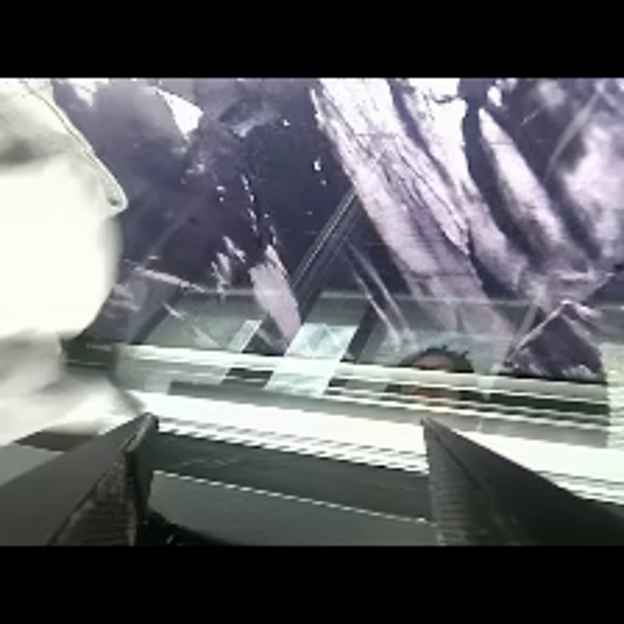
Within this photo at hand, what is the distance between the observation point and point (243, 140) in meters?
0.315

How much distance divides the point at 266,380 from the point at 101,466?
0.983ft

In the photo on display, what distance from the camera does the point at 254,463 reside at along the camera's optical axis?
46.7cm

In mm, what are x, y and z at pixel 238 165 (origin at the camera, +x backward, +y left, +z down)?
(-326, 17, -92)

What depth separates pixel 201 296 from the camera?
15.68 inches

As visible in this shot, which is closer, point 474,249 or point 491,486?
point 491,486

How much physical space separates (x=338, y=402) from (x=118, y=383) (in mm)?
178

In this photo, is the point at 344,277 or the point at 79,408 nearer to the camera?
the point at 344,277

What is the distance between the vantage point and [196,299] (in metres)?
0.401

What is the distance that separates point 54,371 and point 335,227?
0.273 m

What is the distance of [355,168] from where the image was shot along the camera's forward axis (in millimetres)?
303

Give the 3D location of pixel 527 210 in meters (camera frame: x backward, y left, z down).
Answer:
(-0.286, -0.115, -0.061)

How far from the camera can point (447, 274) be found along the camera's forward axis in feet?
1.058

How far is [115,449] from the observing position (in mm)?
137

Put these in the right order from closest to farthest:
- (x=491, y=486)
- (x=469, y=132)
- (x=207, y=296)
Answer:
(x=491, y=486), (x=469, y=132), (x=207, y=296)

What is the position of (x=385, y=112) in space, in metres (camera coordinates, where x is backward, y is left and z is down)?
(-0.280, -0.050, -0.102)

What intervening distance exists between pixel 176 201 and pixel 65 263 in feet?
0.363

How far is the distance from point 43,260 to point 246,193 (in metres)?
0.169

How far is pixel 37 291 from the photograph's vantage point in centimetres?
44.8

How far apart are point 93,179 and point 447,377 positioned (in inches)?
9.15

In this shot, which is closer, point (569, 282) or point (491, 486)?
point (491, 486)

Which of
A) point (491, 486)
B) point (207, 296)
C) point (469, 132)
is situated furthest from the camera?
point (207, 296)

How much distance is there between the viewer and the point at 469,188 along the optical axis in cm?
28.8
